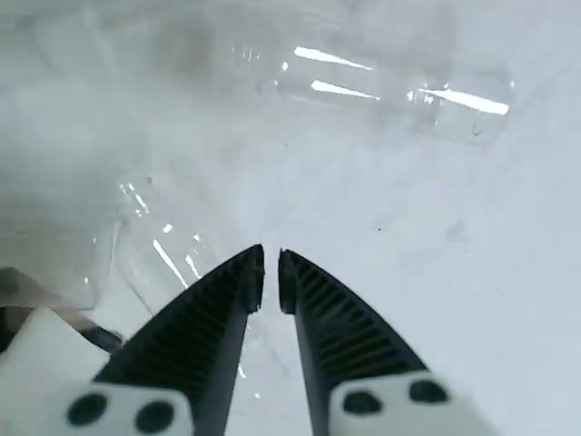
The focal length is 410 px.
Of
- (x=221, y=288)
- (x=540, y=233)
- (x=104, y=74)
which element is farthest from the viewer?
(x=540, y=233)

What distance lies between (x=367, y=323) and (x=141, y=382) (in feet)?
0.173

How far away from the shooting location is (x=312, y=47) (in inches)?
7.29

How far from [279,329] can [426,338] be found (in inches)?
3.58

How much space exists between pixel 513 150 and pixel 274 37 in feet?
0.453

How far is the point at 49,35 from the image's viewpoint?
0.162m

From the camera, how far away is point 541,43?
8.06 inches

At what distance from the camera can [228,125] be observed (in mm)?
188

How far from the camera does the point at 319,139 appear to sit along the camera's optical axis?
0.650 ft

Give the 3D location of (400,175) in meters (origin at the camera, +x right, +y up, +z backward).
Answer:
(0.053, 0.022, -0.212)

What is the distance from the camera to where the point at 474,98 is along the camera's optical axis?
0.682 ft

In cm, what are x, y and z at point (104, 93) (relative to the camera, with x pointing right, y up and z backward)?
(-8.2, 5.3, -17.3)

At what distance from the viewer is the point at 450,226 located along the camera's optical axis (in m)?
0.225

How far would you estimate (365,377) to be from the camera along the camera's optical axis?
0.277ft

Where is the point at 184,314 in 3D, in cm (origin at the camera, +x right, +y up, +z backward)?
(-2.9, -2.4, -10.4)

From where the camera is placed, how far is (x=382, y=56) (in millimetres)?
193

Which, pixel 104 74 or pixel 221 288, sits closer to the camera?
pixel 221 288

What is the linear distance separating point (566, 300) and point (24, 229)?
0.997 feet

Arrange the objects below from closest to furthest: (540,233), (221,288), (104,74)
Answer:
(221,288), (104,74), (540,233)

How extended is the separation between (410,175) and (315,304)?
124mm

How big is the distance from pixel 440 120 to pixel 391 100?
0.095 ft

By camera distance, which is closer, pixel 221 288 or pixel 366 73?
pixel 221 288

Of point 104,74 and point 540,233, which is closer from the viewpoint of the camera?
point 104,74
